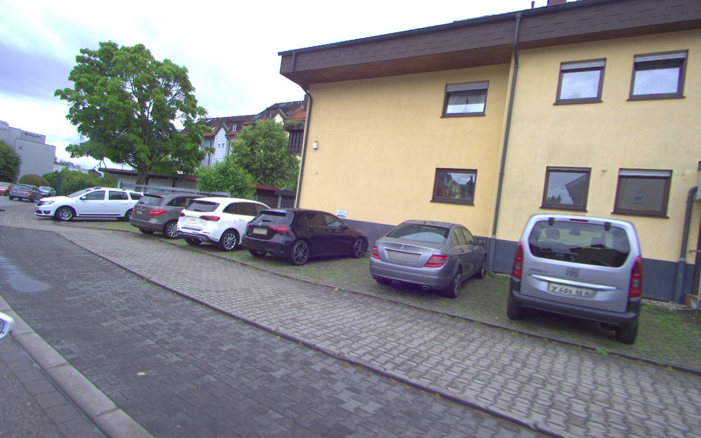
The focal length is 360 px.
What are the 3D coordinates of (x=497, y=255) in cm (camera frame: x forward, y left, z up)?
(1048, -423, -75)

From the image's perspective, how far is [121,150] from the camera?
22226 millimetres

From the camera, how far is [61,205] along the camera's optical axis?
15286 millimetres

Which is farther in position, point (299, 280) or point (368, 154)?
point (368, 154)

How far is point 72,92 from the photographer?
1949 cm

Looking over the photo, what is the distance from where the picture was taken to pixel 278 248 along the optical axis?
8.93m

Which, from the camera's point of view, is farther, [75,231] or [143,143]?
[143,143]

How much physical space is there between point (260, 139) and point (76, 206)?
77.3 feet

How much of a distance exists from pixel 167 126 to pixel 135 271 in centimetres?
2300

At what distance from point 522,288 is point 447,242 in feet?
5.69

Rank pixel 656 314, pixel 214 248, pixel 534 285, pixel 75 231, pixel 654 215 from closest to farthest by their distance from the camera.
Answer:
1. pixel 534 285
2. pixel 656 314
3. pixel 654 215
4. pixel 214 248
5. pixel 75 231

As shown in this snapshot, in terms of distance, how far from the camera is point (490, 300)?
7527mm

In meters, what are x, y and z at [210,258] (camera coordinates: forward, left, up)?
(9.77, 3.85, -0.77)

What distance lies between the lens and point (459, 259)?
721 cm

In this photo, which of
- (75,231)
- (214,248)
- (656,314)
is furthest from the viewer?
(75,231)

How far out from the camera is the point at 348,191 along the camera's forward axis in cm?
1418

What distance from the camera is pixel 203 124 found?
23.8m

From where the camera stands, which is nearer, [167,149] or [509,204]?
[509,204]

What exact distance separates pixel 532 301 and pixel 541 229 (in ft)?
3.58

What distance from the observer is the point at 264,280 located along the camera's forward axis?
753cm

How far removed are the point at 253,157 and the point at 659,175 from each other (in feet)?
112

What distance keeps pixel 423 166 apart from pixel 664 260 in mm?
6942

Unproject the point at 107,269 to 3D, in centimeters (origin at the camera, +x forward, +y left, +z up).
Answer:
(729, 494, -78)
